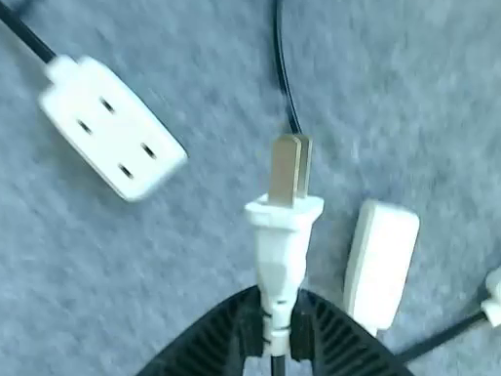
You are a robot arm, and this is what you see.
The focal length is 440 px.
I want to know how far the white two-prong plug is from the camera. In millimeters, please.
111 mm
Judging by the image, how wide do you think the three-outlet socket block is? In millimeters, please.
31 mm
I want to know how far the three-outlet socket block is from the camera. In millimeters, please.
172 mm
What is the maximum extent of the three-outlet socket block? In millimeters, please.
61 mm
